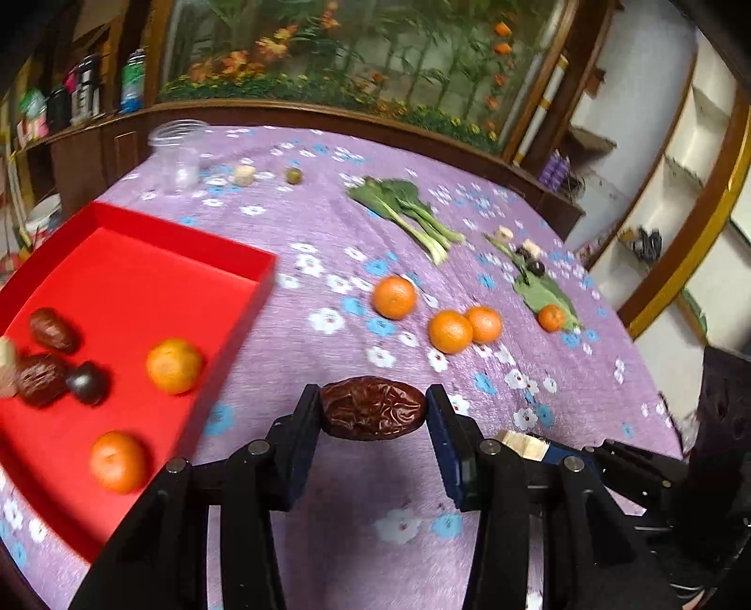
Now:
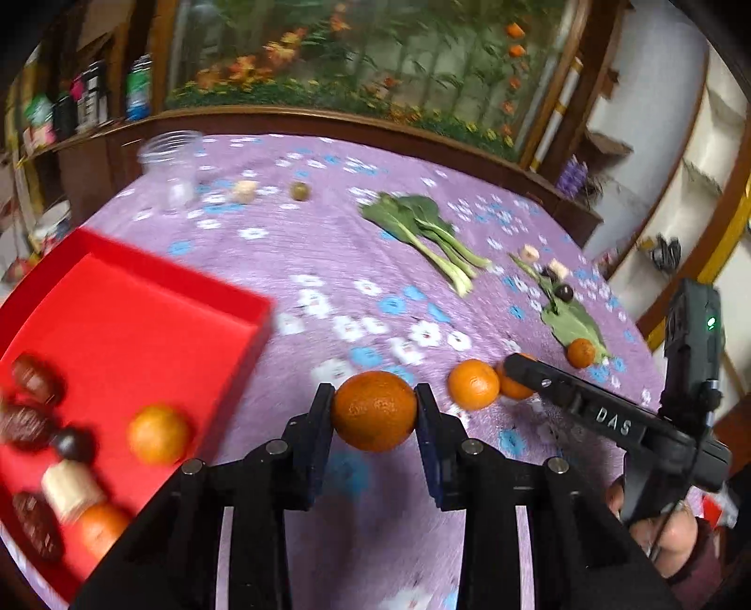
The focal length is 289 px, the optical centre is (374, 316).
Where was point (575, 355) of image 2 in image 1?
[545, 319]
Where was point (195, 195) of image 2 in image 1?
[199, 178]
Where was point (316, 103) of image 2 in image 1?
[305, 97]
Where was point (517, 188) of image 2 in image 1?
[499, 180]
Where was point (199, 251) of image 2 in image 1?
[205, 224]
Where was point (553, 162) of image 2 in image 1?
[536, 156]
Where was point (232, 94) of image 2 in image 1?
[224, 87]
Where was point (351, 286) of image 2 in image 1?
[341, 252]
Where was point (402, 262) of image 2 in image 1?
[385, 234]
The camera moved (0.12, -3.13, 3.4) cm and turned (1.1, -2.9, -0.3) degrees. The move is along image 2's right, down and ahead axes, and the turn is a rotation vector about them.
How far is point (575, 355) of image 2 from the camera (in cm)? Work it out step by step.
In image 1: (545, 319)
Lens distortion: too large to triangulate
Depth by eye: about 24.6 cm
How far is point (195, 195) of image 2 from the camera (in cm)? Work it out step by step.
In image 1: (199, 178)
Lens distortion: too large to triangulate
Depth by eye: about 28.6 cm
